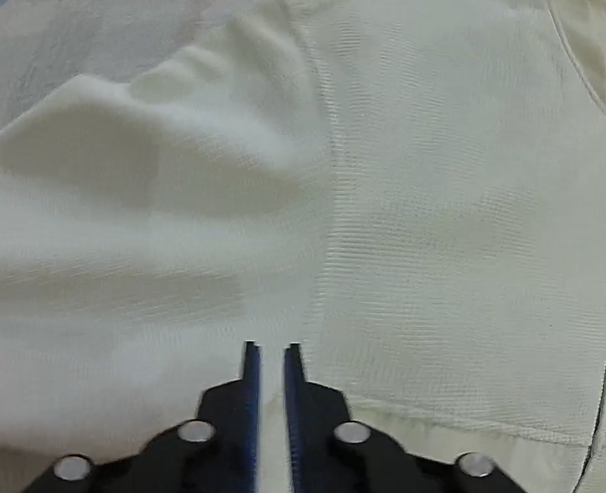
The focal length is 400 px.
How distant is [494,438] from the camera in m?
0.189

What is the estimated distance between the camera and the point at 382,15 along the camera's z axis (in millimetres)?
214

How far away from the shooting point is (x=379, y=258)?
0.643 feet

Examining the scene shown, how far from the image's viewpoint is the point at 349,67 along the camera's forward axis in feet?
0.680

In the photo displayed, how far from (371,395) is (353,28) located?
0.660 ft

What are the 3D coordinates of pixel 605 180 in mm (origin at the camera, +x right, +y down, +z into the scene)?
(204, -45, 212)

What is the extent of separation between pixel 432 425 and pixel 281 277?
0.110 m

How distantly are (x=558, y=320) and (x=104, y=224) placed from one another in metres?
0.255

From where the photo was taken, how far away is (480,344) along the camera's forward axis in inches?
7.62

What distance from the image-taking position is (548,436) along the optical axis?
19.1 centimetres

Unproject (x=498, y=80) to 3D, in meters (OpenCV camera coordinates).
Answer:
(0.123, -0.102, 0.214)

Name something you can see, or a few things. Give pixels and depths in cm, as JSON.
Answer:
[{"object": "sleeve", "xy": [8, 236], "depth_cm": 17.3}, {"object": "cream snap-front jacket", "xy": [462, 197], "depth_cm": 19.9}]

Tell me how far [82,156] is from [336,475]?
0.626ft

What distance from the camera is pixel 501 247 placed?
0.203m

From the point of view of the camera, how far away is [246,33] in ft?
0.682
